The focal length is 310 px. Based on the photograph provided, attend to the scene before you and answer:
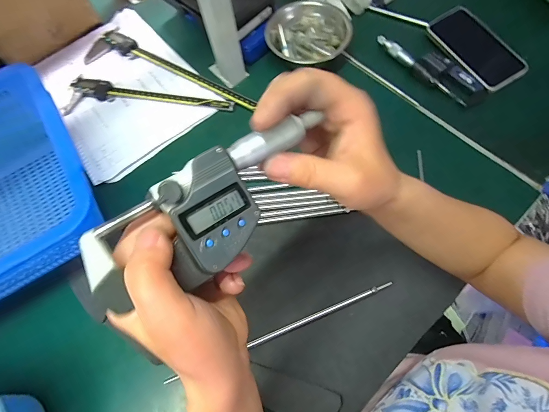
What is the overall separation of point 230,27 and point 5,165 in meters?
0.385

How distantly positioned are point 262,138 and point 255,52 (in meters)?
0.382

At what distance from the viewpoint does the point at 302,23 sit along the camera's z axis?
1.618 ft

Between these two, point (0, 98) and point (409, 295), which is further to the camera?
point (0, 98)

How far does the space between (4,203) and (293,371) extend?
0.462 meters

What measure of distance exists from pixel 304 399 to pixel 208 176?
28.0 cm

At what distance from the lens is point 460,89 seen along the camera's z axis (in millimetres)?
454

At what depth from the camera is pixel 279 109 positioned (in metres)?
0.169

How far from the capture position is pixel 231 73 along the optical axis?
18.70 inches

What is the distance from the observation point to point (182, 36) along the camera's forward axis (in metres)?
0.550

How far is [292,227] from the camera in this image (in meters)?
0.375

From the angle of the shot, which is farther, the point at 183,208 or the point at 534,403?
the point at 534,403

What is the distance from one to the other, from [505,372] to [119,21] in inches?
28.13

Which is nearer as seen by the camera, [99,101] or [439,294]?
[439,294]

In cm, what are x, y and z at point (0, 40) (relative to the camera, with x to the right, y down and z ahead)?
(-42.9, -25.9, 49.5)

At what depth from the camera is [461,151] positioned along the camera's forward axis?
0.436 metres

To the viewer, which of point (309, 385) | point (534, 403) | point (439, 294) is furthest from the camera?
point (439, 294)

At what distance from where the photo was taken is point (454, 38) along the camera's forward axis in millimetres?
535

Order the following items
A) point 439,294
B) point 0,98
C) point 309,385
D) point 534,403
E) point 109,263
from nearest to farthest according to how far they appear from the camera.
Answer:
point 109,263 → point 534,403 → point 309,385 → point 439,294 → point 0,98

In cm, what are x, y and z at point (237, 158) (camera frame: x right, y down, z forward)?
(-2.0, -2.6, 17.0)

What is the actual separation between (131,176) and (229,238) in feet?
1.158

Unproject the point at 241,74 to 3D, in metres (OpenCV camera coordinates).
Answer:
(-0.052, -0.207, 0.489)

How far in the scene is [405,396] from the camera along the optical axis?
24.8 cm
